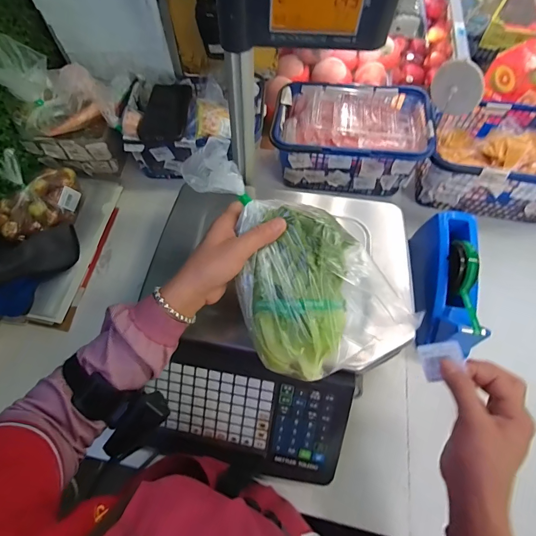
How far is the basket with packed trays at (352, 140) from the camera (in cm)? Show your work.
Endpoints: (270, 139), (434, 139)
Actual size ≈ 32.2 cm
Apparent size = 434 - 270 = 164 px
Focal length ≈ 350 px
Distance from the camera = focal length * actual size / apparent size = 350 * 32.2 / 164 = 68.7 cm
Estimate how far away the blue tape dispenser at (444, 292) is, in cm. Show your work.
Endpoints: (454, 211), (465, 357)
Actual size ≈ 22.9 cm
Apparent size = sqrt((465 - 454)^2 + (357 - 211)^2) = 146 px
Distance from the camera = focal length * actual size / apparent size = 350 * 22.9 / 146 = 54.9 cm
